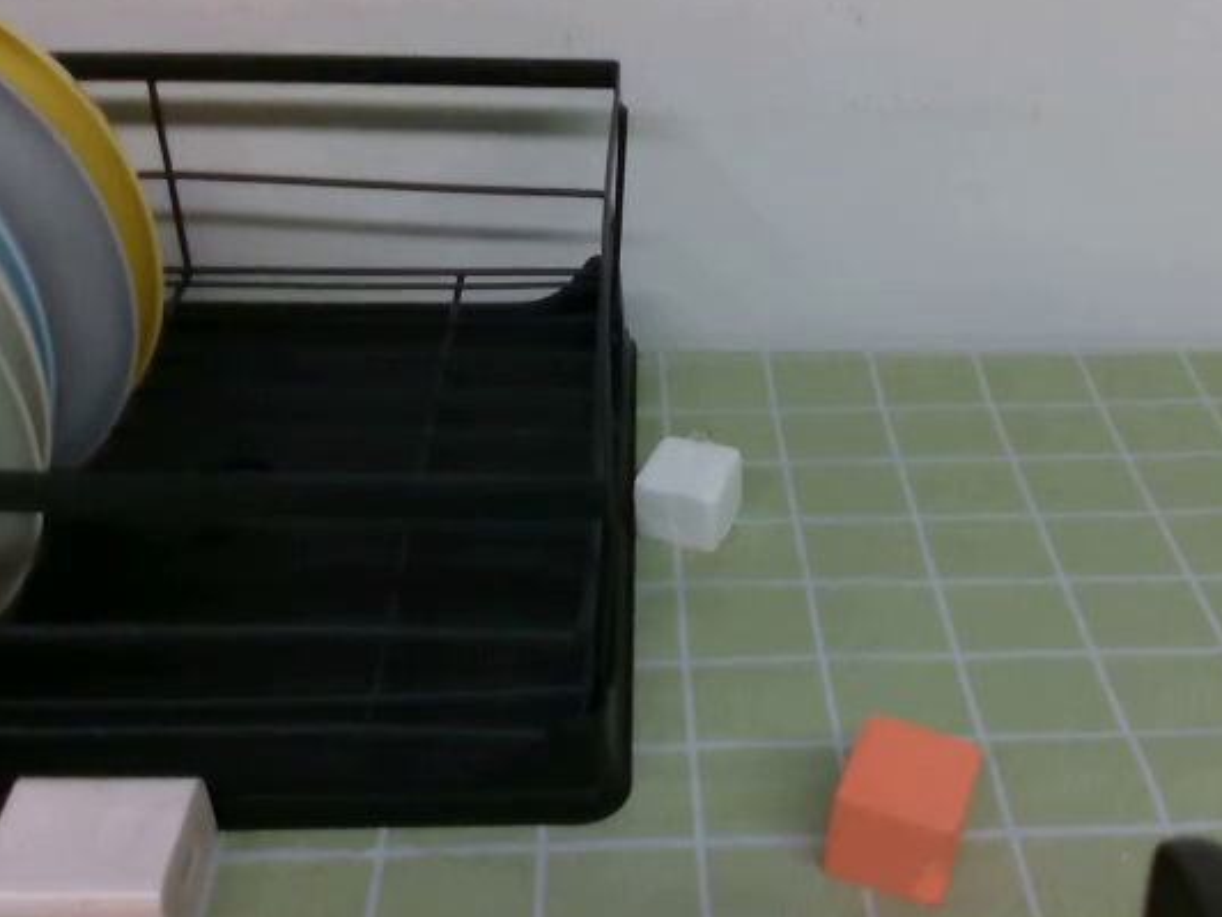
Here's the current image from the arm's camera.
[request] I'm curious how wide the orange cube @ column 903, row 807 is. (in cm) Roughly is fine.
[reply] 4 cm
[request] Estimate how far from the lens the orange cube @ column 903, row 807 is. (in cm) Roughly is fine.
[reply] 40 cm
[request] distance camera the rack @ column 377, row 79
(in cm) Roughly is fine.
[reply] 57 cm
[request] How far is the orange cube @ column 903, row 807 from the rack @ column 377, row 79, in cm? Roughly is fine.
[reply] 37 cm
